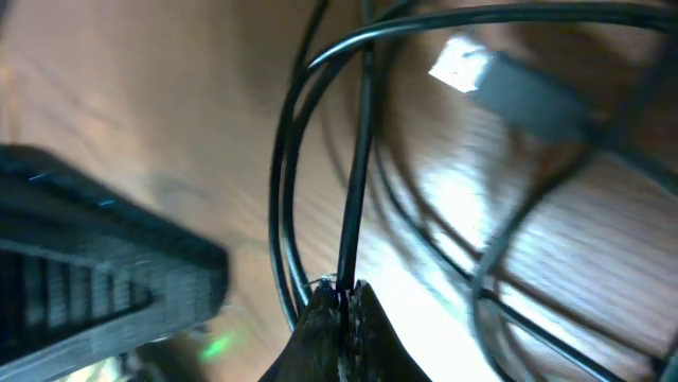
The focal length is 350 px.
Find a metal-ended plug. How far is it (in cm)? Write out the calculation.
Pixel: (463, 64)
Edge pixels: (440, 56), (582, 125)
Size in pixels = sqrt((582 - 440)**2 + (125 - 56)**2) = 158 px
Actual size ~ 5.3 cm
Depth = focal length * actual size / size in pixels = 350 * 5.3 / 158 = 11.7 cm
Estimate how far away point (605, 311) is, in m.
0.112
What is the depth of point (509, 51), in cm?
11.6
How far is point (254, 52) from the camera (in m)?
0.192
